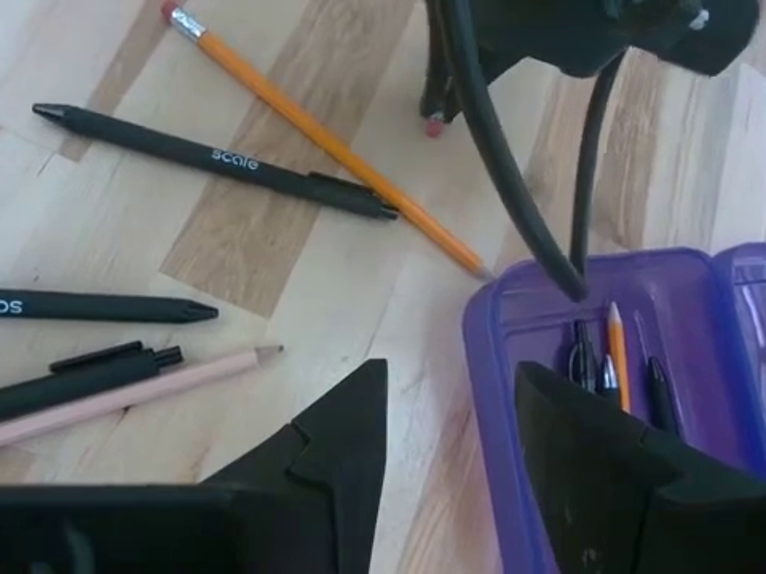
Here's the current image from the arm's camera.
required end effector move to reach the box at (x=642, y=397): right by 11.3 centimeters, down by 9.0 centimeters and forward by 13.6 centimeters
